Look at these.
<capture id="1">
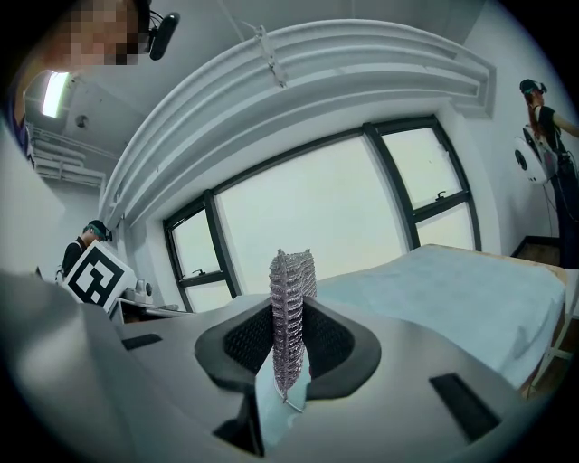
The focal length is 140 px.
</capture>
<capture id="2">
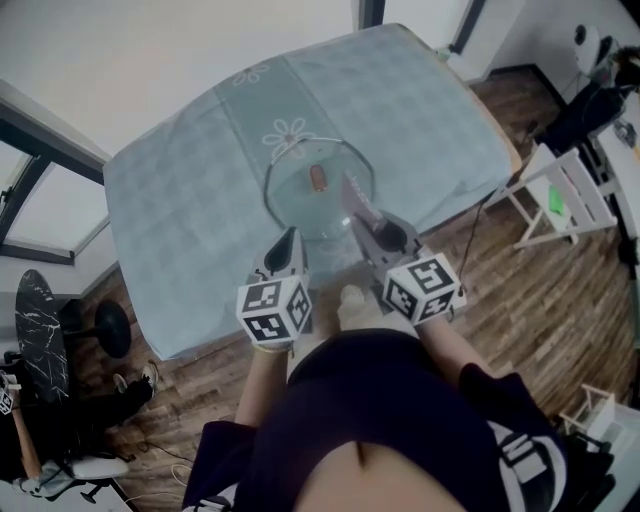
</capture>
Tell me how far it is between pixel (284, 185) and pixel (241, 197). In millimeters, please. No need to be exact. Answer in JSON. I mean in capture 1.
{"estimate_mm": 475}
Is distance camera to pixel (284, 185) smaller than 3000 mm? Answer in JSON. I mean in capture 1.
{"estimate": true}
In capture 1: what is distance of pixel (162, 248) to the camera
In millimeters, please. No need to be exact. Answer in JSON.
{"estimate_mm": 1439}
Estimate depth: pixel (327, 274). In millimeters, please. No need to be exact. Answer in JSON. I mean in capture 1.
{"estimate_mm": 1141}
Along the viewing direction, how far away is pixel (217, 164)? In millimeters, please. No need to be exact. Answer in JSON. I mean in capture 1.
{"estimate_mm": 1004}
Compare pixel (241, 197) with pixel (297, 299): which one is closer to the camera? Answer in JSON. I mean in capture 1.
{"estimate": "pixel (297, 299)"}
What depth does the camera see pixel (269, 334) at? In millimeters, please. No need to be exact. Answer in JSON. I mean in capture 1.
{"estimate_mm": 88}
